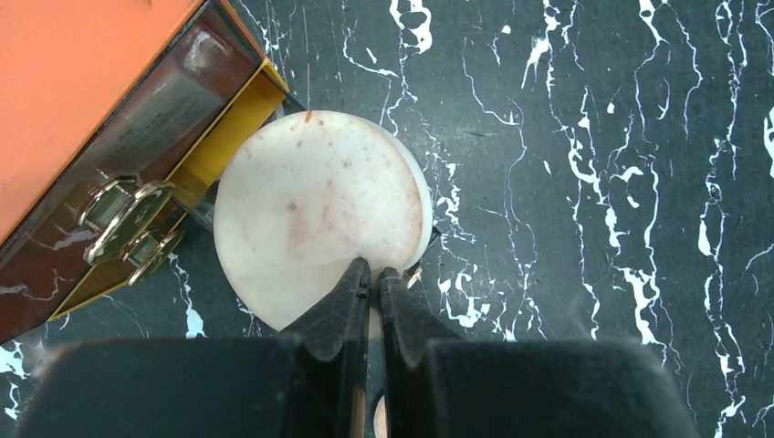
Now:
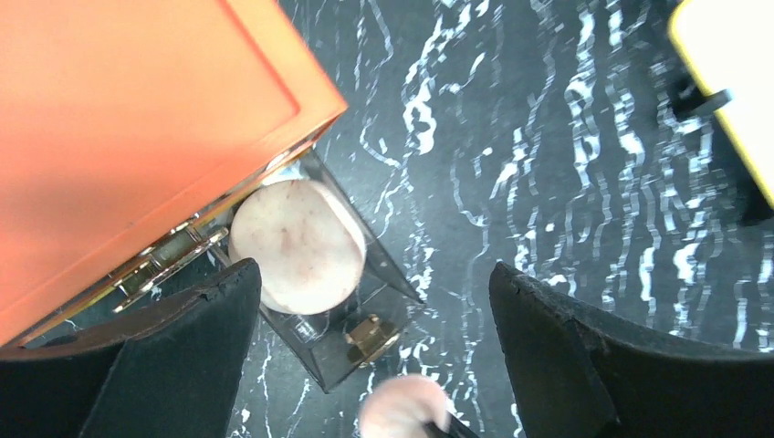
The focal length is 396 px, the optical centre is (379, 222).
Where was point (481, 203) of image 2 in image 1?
[509, 96]
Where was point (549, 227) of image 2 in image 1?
[610, 108]
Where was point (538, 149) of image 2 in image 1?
[577, 9]
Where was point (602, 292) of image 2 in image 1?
[706, 178]
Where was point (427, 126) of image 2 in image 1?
[423, 16]
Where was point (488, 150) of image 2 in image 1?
[507, 27]
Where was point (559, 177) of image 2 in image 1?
[614, 40]
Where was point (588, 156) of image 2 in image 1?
[657, 0]
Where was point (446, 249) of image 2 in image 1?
[474, 161]
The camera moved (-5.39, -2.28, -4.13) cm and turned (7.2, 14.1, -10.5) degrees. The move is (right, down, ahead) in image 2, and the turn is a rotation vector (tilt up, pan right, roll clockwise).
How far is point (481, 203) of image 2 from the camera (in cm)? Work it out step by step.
Match in image 1: (509, 96)
Lens distortion: small
With the camera's turn undone = (509, 96) rotated by (-7.2, -14.1, 10.5) degrees = (420, 169)
Disparity in x = 420 - 481 = -61 px
Pixels from centre = 420 - 379 = 41 px
Depth = (focal length * move right - pixels from centre * move ahead) / disparity = (396 * (-5.39) - 41 * (-4.13)) / (-61) = (-2134.44 - (-169.33)) / (-61) = -1965.11 / (-61) = 32.2 cm
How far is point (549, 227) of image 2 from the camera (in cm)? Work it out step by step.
Match in image 1: (610, 108)
Lens distortion: small
With the camera's turn undone = (610, 108) rotated by (-7.2, -14.1, 10.5) degrees = (501, 199)
Disparity in x = 501 - 549 = -48 px
Pixels from centre = 501 - 379 = 122 px
Depth = (focal length * move right - pixels from centre * move ahead) / disparity = (396 * (-5.39) - 122 * (-4.13)) / (-48) = (-2134.44 - (-503.86)) / (-48) = -1630.58 / (-48) = 34.0 cm
